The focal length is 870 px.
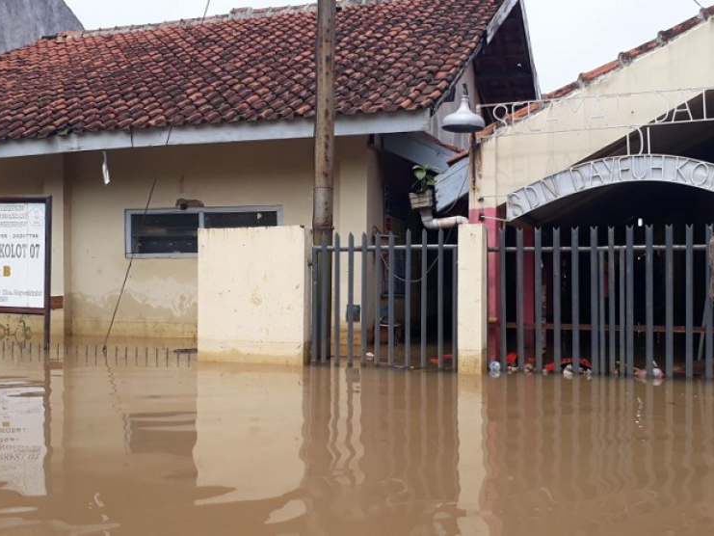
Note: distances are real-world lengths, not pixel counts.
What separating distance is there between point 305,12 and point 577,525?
14.0 m

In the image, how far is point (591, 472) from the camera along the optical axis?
4.97 meters

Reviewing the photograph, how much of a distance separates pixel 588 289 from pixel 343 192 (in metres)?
5.51

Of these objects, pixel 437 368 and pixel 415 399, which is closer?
pixel 415 399

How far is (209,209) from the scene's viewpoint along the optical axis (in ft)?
43.2

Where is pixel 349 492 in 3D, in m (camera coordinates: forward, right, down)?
(4.54, -0.04, 1.17)

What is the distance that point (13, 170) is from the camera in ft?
46.8

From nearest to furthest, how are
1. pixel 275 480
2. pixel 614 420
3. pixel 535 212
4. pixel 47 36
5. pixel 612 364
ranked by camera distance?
pixel 275 480 < pixel 614 420 < pixel 612 364 < pixel 535 212 < pixel 47 36

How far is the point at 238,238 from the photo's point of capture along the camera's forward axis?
1000 cm

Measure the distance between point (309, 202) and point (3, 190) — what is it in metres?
5.46

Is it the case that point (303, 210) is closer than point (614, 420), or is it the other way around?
point (614, 420)

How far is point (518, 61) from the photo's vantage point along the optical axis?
16.6m

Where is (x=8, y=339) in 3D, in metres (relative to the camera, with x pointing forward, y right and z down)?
(13.36, -5.36, 1.10)

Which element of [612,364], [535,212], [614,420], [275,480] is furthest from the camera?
[535,212]

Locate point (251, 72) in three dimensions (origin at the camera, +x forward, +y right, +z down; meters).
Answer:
(13.68, -1.67, -3.07)

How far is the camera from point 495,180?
1026cm

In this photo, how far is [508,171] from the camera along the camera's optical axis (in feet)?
33.5

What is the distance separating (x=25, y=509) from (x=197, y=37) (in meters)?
13.3

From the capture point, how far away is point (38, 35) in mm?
20436

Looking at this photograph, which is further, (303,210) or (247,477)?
(303,210)

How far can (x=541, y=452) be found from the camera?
547 centimetres

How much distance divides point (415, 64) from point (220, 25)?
5.76 m

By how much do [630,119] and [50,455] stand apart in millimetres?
7221
